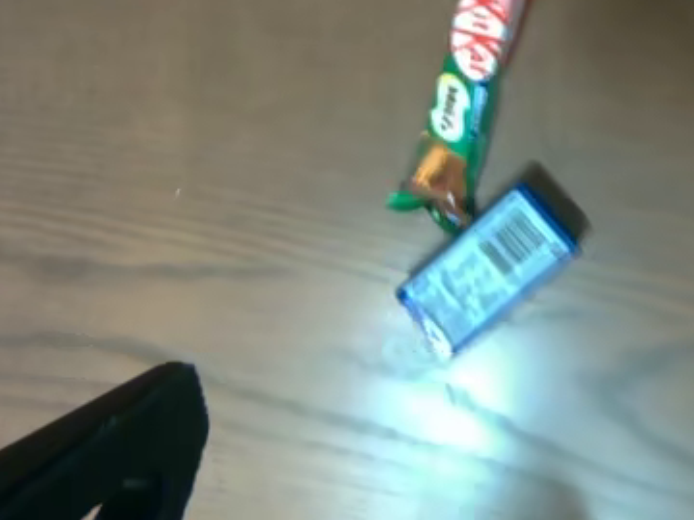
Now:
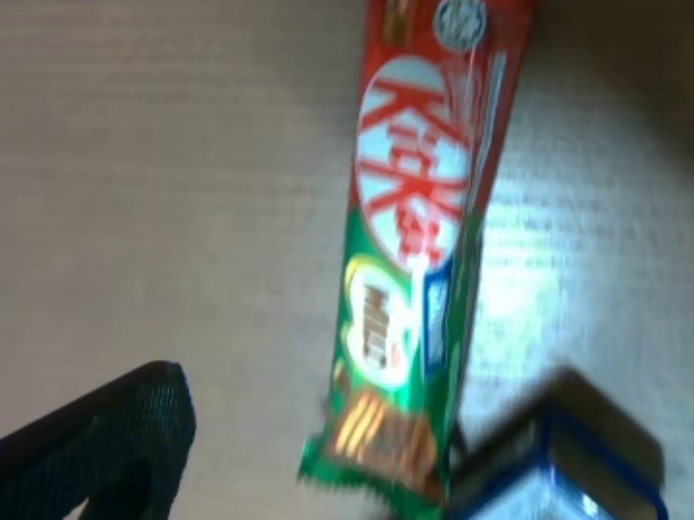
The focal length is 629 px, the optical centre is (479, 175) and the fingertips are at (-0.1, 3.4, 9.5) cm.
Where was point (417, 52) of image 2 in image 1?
out of view
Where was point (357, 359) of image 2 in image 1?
[437, 125]
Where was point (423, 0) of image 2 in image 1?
out of view
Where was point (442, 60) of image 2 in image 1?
out of view
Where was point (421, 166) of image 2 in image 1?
[483, 30]
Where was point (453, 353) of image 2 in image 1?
[483, 134]
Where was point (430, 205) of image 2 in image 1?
[485, 48]
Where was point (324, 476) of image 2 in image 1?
[405, 199]
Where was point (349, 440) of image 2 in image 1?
[422, 173]
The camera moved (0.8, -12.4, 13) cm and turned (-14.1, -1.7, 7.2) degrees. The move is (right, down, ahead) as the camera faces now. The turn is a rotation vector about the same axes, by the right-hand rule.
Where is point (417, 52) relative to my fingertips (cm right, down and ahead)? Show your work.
Match in image 1: out of view, so can't triangulate
Depth by eye ≈ 11.0 cm
Right of the camera = (x - centre x) * depth / focal length = (417 - 479) * 11.0 / 629 = -1.1 cm
Down from the camera = (y - centre y) * depth / focal length = (52 - 175) * 11.0 / 629 = -2.2 cm
From the fingertips = (right, down, depth) - fingertips = (-1.1, -2.2, 11.0) - (-0.1, 3.4, 9.5) = (-1.0, -5.6, 1.5) cm
Between the fingers? no
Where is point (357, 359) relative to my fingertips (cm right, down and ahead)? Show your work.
Match in image 1: (437, 125)
Lens distortion: small
Corrected for the turn = (437, 125) rotated by (14.1, 1.7, -7.2) degrees = (438, -32)
Shift in y = -32 - 359 = -391 px
Pixels from centre = -32 - 175 = -207 px
Depth = (focal length * move down - pixels from centre * move ahead) / shift = (629 * (-12.4) - (-207) * 13) / (-391) = (-7799.6 - (-2691)) / (-391) = -5108.6 / (-391) = 13.1 cm
Right of the camera = (x - centre x) * depth / focal length = (357 - 479) * 13.1 / 629 = -2.5 cm
Down from the camera = (y - centre y) * depth / focal length = (359 - 175) * 13.1 / 629 = 3.8 cm
From the fingertips = (right, down, depth) - fingertips = (-2.5, 3.8, 13.1) - (-0.1, 3.4, 9.5) = (-2.4, 0.4, 3.6) cm
Between the fingers? no
